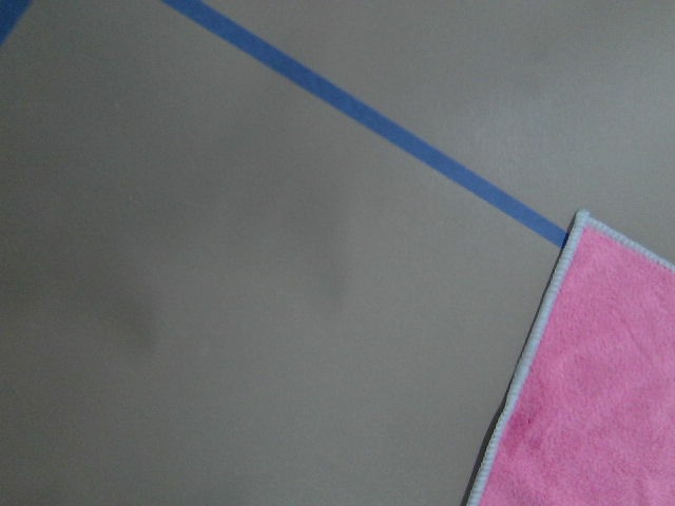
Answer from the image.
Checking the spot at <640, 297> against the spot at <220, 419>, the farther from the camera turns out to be the spot at <640, 297>.
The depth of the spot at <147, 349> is 21.7cm.
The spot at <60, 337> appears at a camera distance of 20.8cm.
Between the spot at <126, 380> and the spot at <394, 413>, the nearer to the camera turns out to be the spot at <126, 380>.
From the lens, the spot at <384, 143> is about 24.8cm away.
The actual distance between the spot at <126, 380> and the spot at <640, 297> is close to 28.5cm.
